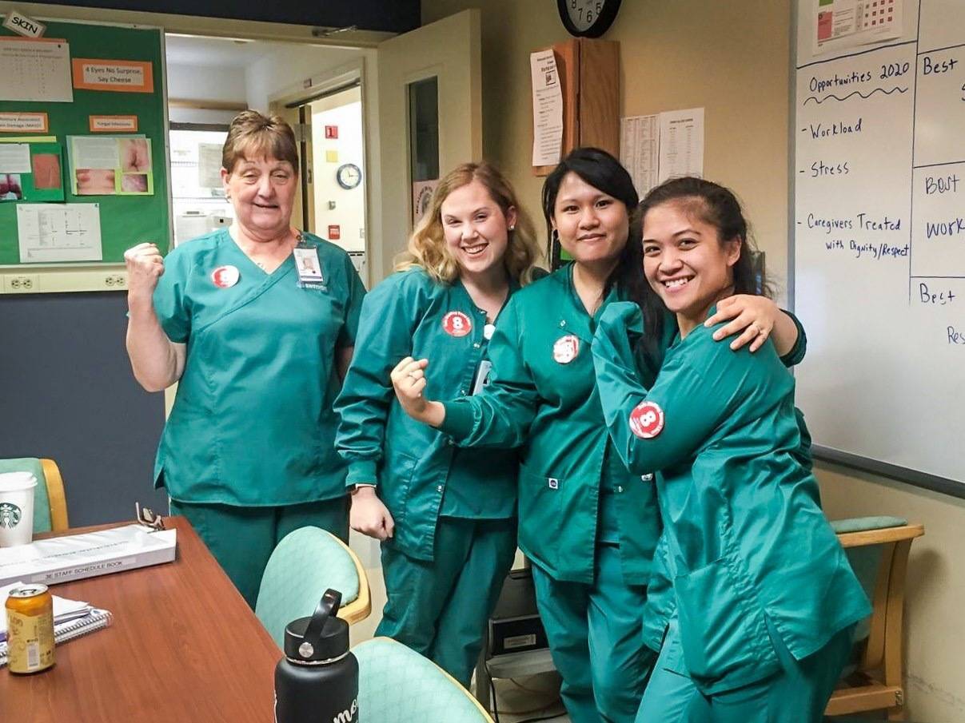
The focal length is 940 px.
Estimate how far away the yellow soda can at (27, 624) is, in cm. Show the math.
Opposite edges: (27, 584), (31, 674)
Actual size ≈ 11.5 cm
Size in the image = √((31 - 27)² + (674 - 584)²) = 90 px
Depth = focal length × actual size / size in the image = 940 × 11.5 / 90 = 120.1 cm
